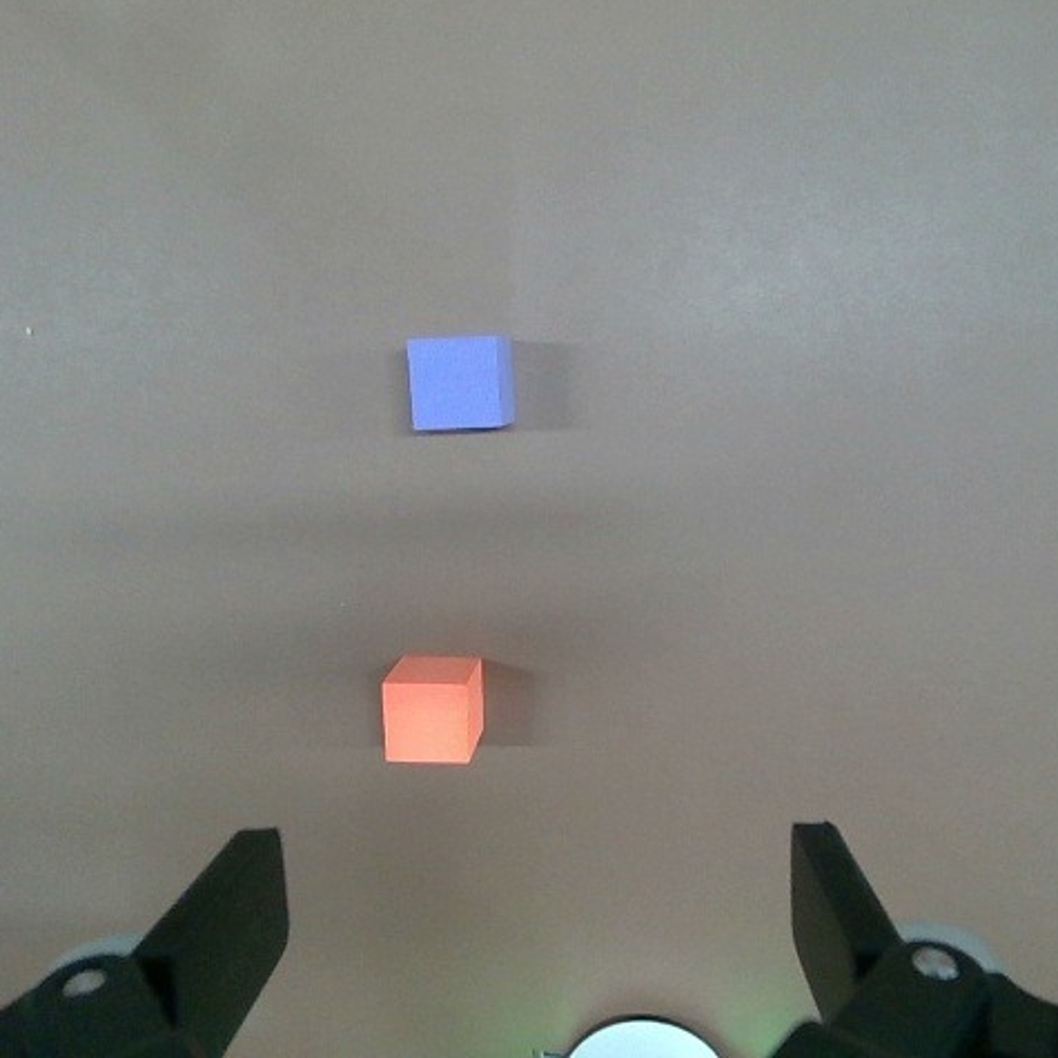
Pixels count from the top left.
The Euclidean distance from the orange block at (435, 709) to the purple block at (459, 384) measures 23.3 cm.
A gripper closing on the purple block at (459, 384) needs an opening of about 7.2 cm.
